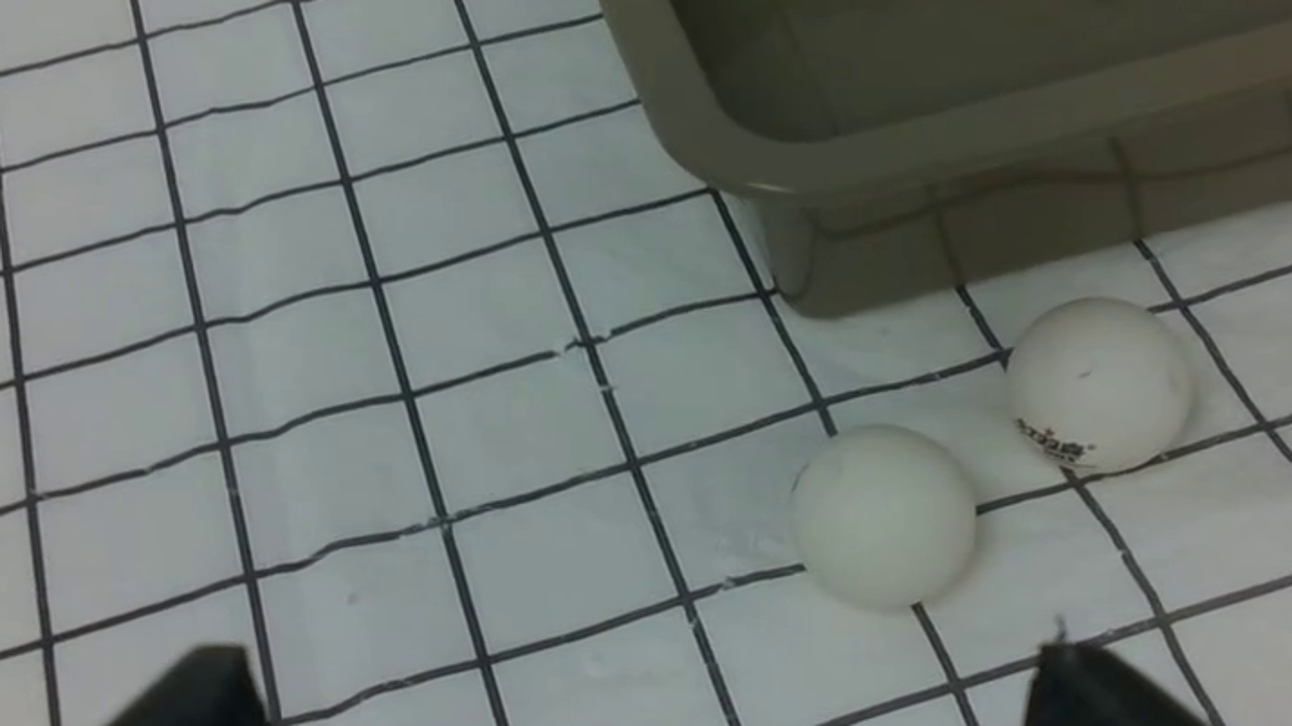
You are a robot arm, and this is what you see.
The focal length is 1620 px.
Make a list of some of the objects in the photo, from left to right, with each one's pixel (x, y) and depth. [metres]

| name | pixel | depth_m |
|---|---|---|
| white ball | [883, 517] | 0.347 |
| white ball | [1099, 385] | 0.358 |

